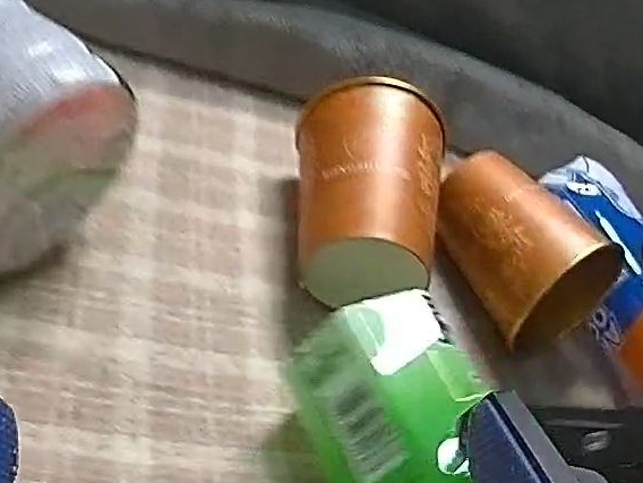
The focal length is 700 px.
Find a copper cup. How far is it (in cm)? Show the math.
Location: (367, 138)
Edge pixels: (299, 193), (439, 191)
Apparent size = sqrt((439 - 299)^2 + (193 - 191)^2) = 140 px
Actual size: about 5.7 cm
Distance = focal length * actual size / apparent size = 700 * 5.7 / 140 = 28.5 cm
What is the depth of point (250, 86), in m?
0.39
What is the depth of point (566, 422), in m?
0.15
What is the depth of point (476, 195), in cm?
31.4
